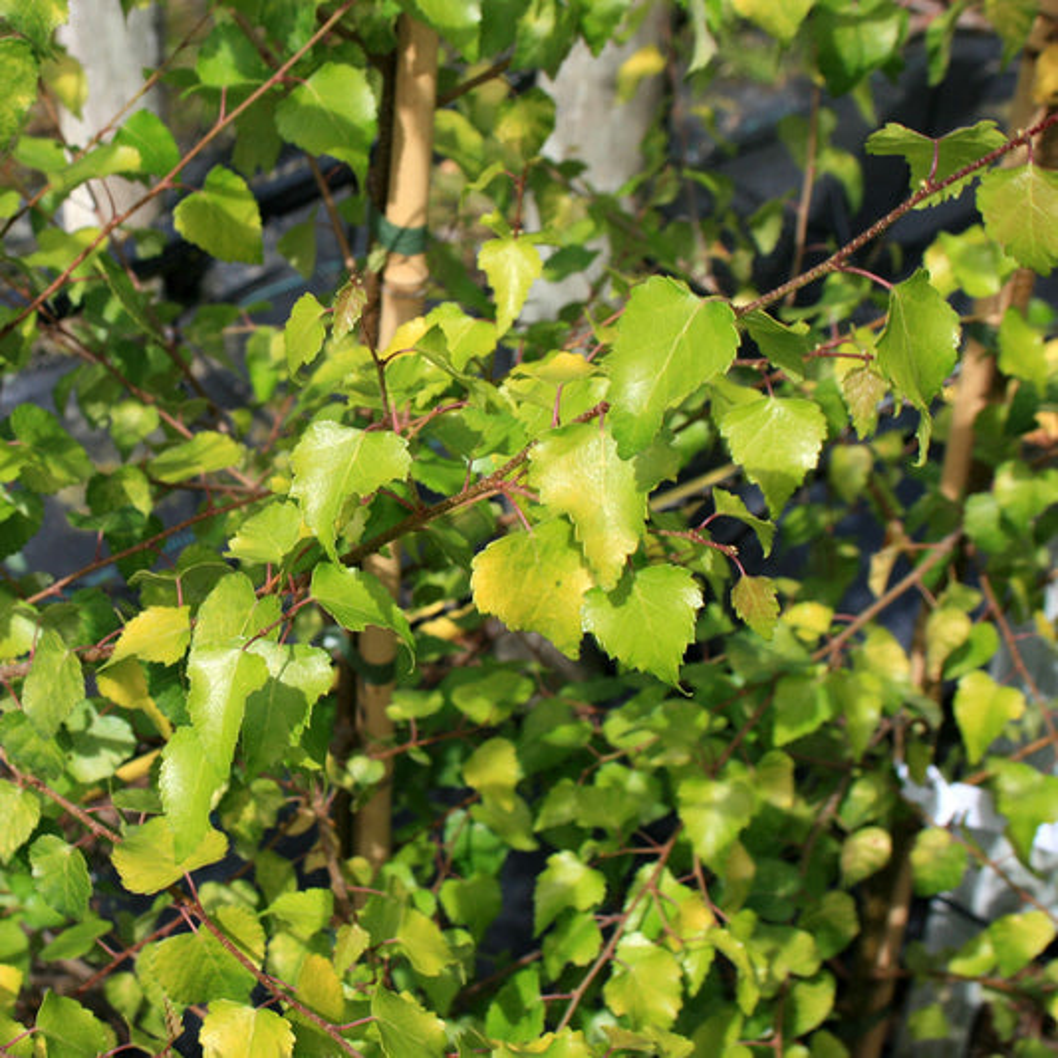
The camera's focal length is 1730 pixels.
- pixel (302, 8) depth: 680 millimeters
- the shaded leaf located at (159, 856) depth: 600 millimeters
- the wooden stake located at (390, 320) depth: 757 millimeters
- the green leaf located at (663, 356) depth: 509 millimeters
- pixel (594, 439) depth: 530 millimeters
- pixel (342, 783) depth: 760 millimeters
